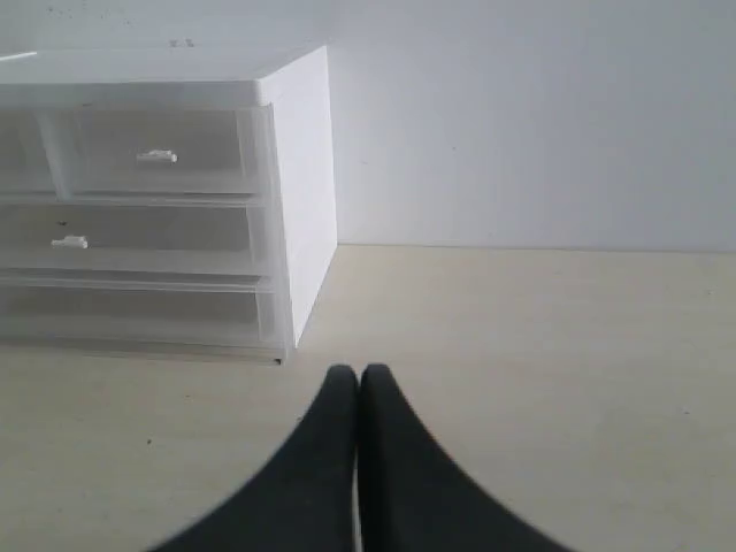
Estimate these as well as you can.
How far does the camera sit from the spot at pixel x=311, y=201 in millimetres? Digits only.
562
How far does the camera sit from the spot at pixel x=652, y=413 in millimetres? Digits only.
410
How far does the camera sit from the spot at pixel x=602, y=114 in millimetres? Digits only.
604
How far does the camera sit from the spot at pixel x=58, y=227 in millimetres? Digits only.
481
